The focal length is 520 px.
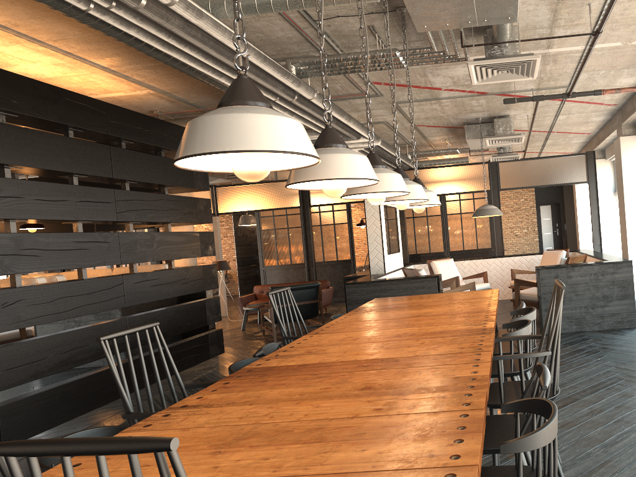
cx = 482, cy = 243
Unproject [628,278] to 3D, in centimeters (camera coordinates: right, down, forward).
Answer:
(178, 42, 627)

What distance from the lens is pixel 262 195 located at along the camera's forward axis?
10.7m

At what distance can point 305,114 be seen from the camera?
18.2ft

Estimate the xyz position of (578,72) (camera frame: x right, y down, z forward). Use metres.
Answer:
(0.92, -1.64, 4.94)

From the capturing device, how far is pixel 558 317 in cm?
256

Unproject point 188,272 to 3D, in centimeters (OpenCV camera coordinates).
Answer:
(-316, 32, 557)

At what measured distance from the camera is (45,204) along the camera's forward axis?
3.90 metres

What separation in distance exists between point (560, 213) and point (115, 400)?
48.3 ft

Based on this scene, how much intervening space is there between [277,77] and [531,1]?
2126 millimetres

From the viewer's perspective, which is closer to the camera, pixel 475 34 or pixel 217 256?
pixel 475 34

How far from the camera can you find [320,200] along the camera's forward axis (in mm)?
10684

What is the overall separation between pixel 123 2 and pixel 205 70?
1.20 meters

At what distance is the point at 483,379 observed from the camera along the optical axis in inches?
73.5

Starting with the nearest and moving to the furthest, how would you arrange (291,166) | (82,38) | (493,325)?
(291,166), (493,325), (82,38)

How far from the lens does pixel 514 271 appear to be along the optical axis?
29.2ft

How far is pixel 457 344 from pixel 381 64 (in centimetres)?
310

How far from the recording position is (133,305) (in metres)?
4.73

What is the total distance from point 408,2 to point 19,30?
2.99 metres

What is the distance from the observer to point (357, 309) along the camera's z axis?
4085 millimetres

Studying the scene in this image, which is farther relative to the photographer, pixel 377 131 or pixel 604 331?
pixel 377 131

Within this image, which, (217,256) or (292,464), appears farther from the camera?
(217,256)

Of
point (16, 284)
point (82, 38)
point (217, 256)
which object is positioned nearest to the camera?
point (16, 284)

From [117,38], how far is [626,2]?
374 cm
